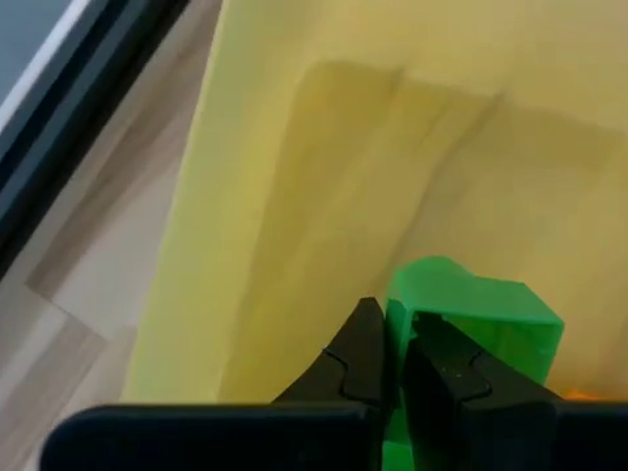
- viewer distance to pixel (x=568, y=165): 17.0 cm
- pixel (x=421, y=141) z-depth: 17.6 cm
- foreground pick, pixel (x=497, y=429) vs pixel (x=352, y=67): Pixel (x=497, y=429)
- pixel (x=461, y=191) ↔ pixel (x=568, y=165) distance: 4.7 cm
- depth to pixel (x=276, y=136): 18.2 cm
- sensor-to-pixel (x=461, y=191) distance: 17.4 cm
- camera depth of pixel (x=605, y=26): 17.0 cm
- real distance pixel (x=276, y=136) to pixel (x=605, y=26): 14.8 cm
